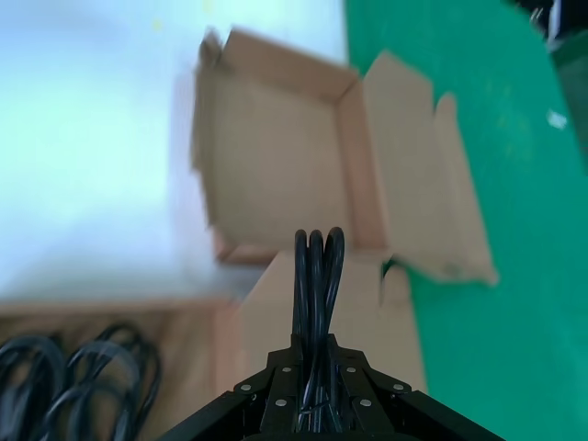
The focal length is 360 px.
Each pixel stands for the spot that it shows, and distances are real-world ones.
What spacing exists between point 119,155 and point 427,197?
0.37m

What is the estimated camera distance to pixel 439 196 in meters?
0.50

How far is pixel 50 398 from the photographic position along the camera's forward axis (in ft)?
0.78

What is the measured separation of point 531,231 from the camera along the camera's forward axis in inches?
23.10

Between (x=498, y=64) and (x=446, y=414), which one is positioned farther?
(x=498, y=64)

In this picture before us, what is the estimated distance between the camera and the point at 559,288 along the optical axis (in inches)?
22.48

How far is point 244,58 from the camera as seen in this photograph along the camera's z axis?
1.345 feet

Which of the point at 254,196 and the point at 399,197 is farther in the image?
the point at 399,197

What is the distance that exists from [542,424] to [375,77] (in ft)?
1.62

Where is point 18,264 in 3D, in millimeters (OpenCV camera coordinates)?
(-218, 33, 280)

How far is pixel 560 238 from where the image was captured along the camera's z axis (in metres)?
0.62

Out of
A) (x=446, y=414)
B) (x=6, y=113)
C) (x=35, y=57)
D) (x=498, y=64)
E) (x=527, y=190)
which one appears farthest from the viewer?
(x=498, y=64)

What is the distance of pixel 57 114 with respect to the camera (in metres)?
0.33

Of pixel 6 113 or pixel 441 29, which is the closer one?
pixel 6 113

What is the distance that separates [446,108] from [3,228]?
587 millimetres

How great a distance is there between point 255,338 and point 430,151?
37.7 centimetres

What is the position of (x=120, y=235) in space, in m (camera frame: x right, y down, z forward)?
(-0.156, 0.012, 0.320)

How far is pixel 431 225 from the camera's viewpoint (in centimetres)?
45.7

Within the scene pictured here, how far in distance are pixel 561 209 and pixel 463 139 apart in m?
0.25

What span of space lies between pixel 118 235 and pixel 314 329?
23.9 cm

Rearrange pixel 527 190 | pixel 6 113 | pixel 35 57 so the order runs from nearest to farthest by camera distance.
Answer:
1. pixel 6 113
2. pixel 35 57
3. pixel 527 190

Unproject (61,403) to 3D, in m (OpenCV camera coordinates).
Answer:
(-0.150, 0.116, 0.227)

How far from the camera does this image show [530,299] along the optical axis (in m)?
0.53
